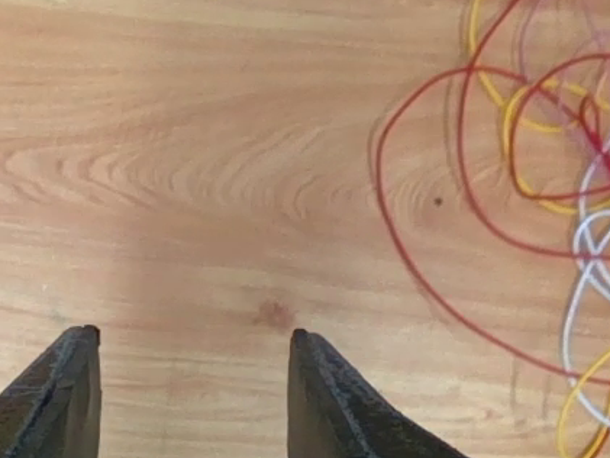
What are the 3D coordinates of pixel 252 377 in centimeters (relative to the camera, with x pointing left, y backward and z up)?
(2.3, -38.8, -6.1)

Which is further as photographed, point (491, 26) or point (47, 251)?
point (491, 26)

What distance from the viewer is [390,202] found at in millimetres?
405

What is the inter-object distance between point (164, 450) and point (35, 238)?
101mm

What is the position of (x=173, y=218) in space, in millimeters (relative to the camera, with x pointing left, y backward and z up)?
(55, -384, 4)

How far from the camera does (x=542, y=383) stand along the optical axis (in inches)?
16.34

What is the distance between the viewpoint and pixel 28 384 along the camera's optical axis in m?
0.113

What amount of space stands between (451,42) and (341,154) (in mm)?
70

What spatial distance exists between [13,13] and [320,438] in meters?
0.317

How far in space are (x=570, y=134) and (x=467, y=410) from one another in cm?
12.8

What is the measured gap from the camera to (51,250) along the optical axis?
373mm

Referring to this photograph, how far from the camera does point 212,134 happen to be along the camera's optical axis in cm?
39.0

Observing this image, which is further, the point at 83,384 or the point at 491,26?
the point at 491,26

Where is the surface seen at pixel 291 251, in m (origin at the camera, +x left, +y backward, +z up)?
(0.007, -0.395, -0.009)

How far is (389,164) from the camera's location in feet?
1.332

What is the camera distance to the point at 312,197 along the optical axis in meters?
0.398

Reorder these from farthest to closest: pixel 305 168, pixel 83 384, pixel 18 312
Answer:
pixel 305 168, pixel 18 312, pixel 83 384

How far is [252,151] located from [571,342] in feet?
0.525

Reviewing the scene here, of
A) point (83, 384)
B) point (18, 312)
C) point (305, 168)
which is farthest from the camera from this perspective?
point (305, 168)

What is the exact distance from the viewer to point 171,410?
38.0cm

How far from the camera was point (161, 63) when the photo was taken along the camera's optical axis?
38.7 cm

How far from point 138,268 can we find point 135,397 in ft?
0.172
